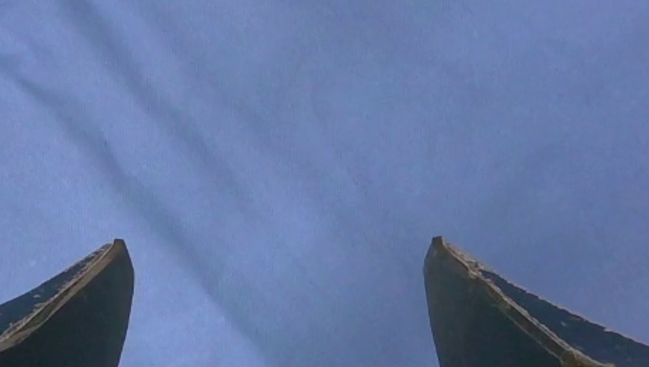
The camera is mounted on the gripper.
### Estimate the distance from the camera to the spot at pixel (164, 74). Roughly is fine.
about 10 in

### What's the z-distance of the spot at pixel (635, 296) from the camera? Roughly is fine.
about 10 in

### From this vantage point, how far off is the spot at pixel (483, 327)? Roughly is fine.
about 4 in

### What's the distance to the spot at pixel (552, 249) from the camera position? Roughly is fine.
about 10 in

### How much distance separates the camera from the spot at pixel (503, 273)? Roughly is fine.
about 10 in

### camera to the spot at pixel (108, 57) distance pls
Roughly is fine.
about 10 in

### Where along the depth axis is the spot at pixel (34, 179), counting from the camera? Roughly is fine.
about 10 in

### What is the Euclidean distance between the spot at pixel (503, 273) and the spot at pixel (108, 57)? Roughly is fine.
about 7 in

